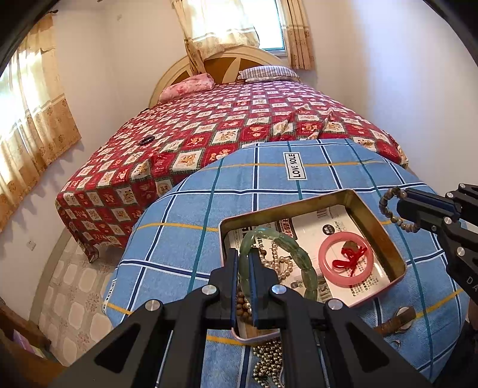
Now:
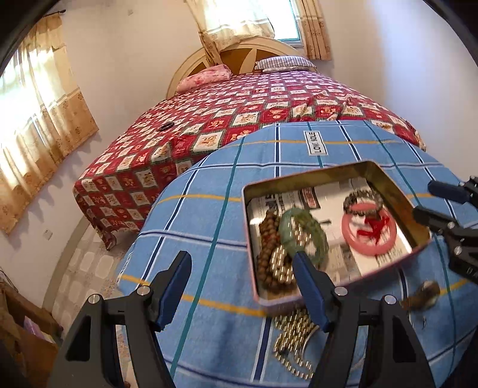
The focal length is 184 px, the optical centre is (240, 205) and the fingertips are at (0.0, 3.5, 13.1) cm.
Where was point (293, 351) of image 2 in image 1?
[272, 376]
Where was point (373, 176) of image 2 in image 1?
[352, 204]
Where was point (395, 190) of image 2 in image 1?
[372, 218]
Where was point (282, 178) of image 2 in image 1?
[259, 210]
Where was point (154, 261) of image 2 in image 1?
[137, 291]
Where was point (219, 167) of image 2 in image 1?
[197, 193]
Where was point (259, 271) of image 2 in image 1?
[236, 307]
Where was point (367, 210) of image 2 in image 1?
[344, 240]
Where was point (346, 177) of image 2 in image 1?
[324, 206]
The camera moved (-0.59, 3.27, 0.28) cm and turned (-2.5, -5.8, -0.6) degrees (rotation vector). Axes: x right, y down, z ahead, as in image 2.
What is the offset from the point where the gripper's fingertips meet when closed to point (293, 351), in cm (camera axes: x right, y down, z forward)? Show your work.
Match in image 1: (272, 376)
Lens distortion: too large to triangulate
Estimated depth ≈ 12.1 cm
Right of the camera ≈ 4.7 cm
Down from the camera ≈ 13.0 cm
From the fingertips = (right, down, depth) - fingertips = (4.7, 13.0, 12.1) - (0.0, 3.5, 13.1) = (4.7, 9.5, -1.0) cm
Is that point where the fingertips would close? no
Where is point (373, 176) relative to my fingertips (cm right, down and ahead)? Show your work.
Match in image 1: (352, 204)
Lens distortion: too large to triangulate
Estimated depth ≈ 21.7 cm
Right of the camera ≈ 19.5 cm
Down from the camera ≈ -4.2 cm
From the fingertips = (right, down, depth) - fingertips = (19.5, -4.2, 21.7) - (0.0, 3.5, 13.1) = (19.5, -7.7, 8.6) cm
Is that point where the fingertips would close? no
